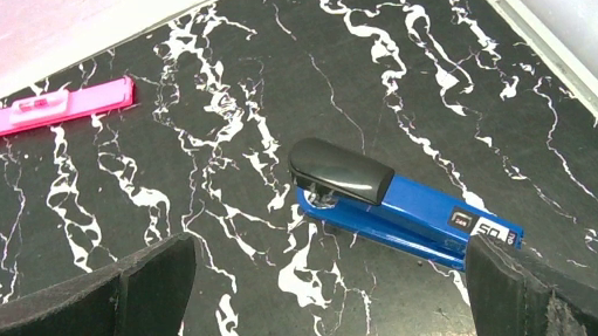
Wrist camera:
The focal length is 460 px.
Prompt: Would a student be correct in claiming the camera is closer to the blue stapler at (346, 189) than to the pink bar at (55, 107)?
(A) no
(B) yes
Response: B

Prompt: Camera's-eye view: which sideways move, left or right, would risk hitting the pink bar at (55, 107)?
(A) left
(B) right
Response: A

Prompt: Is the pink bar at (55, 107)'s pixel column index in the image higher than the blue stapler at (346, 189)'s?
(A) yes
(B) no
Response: B

